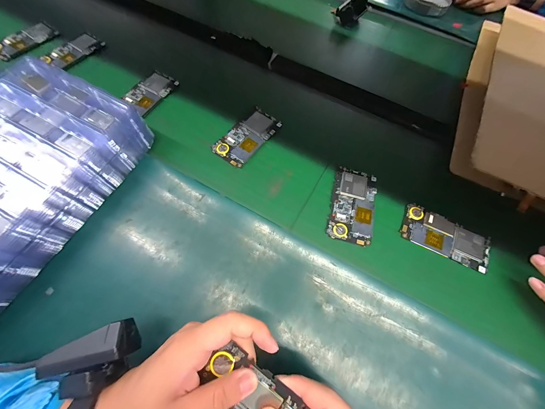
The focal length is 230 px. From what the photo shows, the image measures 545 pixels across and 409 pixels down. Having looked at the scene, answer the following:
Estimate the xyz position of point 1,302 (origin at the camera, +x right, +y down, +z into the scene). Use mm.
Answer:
(-326, 118, 279)

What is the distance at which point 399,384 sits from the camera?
27.0 centimetres

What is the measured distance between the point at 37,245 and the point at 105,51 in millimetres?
453

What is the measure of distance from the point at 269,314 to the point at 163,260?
159mm

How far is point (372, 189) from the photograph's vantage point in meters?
0.375

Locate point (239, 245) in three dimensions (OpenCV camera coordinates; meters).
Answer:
(-0.046, 0.057, 0.324)

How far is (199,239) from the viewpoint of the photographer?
12.91 inches

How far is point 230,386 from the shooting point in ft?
0.598

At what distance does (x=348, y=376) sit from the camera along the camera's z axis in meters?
0.272

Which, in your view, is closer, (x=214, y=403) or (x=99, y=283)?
(x=214, y=403)

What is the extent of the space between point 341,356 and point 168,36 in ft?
2.273

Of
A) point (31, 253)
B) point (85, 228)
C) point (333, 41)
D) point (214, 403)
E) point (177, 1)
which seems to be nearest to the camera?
point (214, 403)

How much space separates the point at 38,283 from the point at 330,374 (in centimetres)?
38.8

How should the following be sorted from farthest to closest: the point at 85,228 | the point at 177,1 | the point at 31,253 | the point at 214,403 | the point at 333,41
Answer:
the point at 177,1 > the point at 333,41 > the point at 85,228 > the point at 31,253 > the point at 214,403

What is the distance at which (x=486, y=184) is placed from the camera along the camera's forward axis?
388 millimetres

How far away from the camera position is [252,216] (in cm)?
34.1

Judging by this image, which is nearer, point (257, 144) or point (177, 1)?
point (257, 144)

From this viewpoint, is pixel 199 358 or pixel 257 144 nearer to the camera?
pixel 199 358

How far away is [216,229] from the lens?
13.01 inches

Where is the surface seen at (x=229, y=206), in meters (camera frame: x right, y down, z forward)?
(-0.063, 0.004, 0.340)

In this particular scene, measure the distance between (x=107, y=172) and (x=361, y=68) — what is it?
0.634 meters

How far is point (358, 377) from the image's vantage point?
272 millimetres

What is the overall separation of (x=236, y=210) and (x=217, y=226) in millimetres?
35
